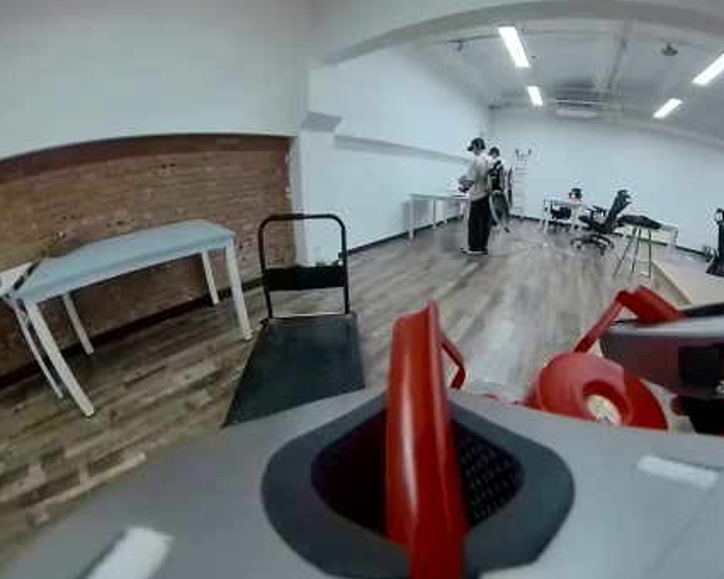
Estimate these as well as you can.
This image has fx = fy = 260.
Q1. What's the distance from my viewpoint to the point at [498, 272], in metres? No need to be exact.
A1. 2.6 meters

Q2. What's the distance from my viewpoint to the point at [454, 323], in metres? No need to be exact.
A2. 1.8 meters

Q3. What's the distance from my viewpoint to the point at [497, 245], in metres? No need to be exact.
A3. 3.6 meters

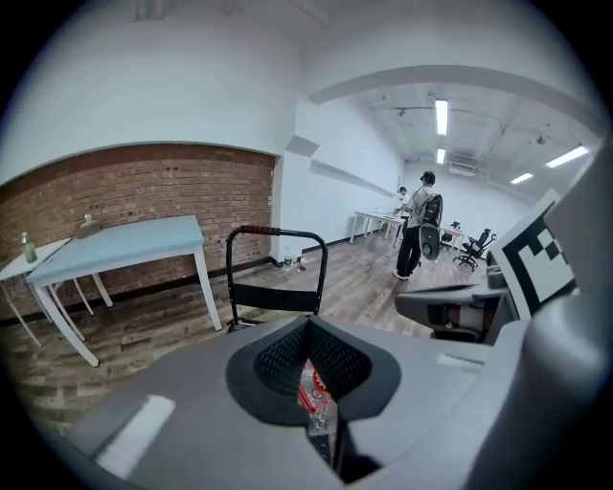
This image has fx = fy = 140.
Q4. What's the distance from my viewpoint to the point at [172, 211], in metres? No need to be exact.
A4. 1.0 meters

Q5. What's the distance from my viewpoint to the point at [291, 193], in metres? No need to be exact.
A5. 1.7 meters

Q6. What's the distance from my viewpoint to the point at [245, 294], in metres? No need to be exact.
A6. 0.7 meters

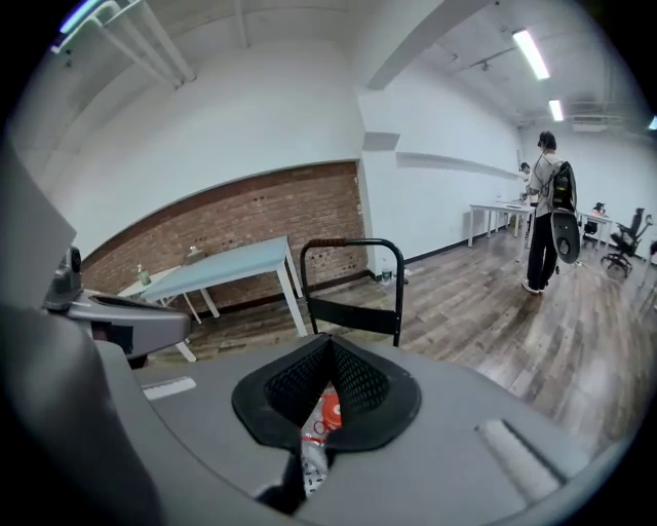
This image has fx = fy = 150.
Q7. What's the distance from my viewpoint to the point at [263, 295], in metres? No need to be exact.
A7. 1.7 meters

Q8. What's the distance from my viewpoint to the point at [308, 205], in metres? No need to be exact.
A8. 1.6 meters

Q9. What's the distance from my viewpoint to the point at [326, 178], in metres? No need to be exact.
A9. 1.5 meters

